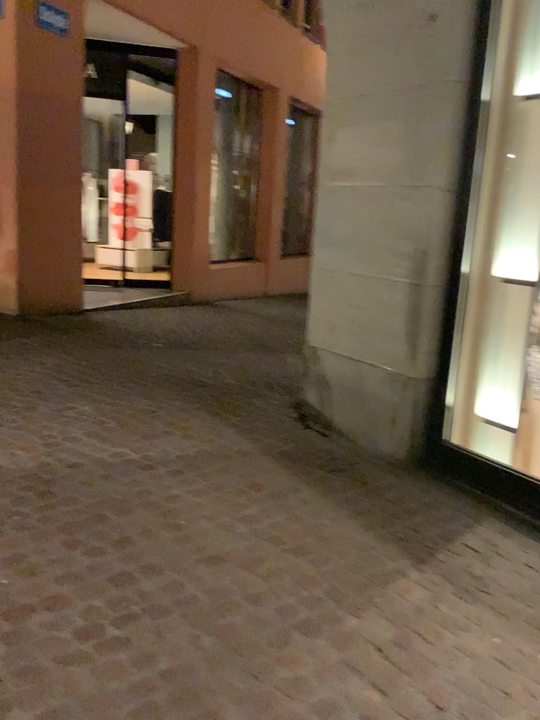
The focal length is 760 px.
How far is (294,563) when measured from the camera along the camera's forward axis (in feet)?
8.91

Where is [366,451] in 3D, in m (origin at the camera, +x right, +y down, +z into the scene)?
(0.49, 0.47, 3.89)

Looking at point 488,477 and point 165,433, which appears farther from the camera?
point 165,433

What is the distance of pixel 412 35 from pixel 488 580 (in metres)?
2.39

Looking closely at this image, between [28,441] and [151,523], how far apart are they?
1020 millimetres

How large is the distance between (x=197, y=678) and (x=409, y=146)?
2495 millimetres

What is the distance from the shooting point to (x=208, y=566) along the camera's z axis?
2.65 meters

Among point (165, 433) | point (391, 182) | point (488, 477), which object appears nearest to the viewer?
point (488, 477)

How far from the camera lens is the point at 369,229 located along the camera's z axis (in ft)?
12.8

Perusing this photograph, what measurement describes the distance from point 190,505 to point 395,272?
149 centimetres

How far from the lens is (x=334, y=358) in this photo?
4096 millimetres

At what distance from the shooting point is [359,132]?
3.86 meters

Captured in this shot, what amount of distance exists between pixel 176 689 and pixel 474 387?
230 centimetres

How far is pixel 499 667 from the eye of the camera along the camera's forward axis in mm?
2194

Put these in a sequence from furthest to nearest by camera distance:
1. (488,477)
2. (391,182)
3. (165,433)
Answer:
(165,433) → (391,182) → (488,477)

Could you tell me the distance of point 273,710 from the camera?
193cm

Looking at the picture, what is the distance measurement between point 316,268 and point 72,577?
2.17 metres

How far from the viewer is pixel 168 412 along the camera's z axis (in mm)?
4211

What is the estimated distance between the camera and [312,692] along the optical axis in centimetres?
201

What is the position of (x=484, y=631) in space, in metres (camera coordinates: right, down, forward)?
(0.68, 0.85, 2.37)

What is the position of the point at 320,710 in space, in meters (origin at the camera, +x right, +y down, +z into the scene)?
(0.13, 0.90, 1.94)
